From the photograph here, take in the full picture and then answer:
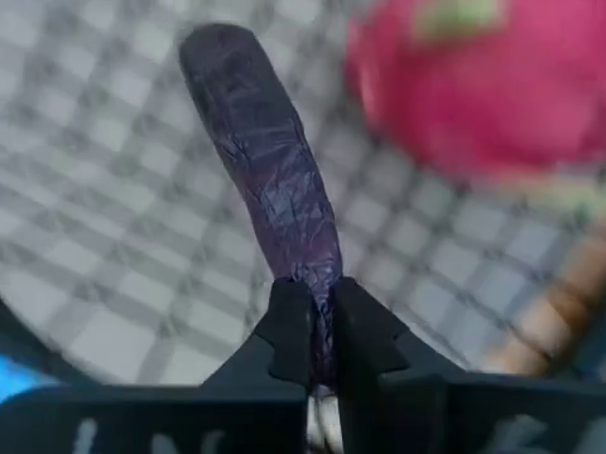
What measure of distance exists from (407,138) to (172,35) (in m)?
0.127

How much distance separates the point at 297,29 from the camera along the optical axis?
0.674 feet

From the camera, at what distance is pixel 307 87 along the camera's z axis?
21.2cm

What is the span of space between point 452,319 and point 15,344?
0.829 feet

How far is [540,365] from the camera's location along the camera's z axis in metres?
0.265

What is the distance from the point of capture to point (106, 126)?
202 mm

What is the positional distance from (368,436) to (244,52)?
0.127 meters

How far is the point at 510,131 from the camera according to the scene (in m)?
0.133

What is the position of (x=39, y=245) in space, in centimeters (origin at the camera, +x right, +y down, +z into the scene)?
(-14.4, 1.0, 21.1)

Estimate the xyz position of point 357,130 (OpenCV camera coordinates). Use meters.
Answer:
(0.029, -0.052, 0.220)

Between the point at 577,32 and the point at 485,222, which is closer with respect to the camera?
the point at 577,32

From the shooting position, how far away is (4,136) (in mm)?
199

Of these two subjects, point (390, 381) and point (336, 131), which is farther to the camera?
point (336, 131)

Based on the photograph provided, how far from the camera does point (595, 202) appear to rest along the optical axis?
24.8 centimetres

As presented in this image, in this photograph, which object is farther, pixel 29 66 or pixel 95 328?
pixel 95 328

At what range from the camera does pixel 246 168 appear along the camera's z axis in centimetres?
12.6

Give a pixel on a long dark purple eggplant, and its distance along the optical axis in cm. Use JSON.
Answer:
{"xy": [255, 151], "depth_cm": 12.8}

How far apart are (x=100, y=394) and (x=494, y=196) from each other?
0.244 metres
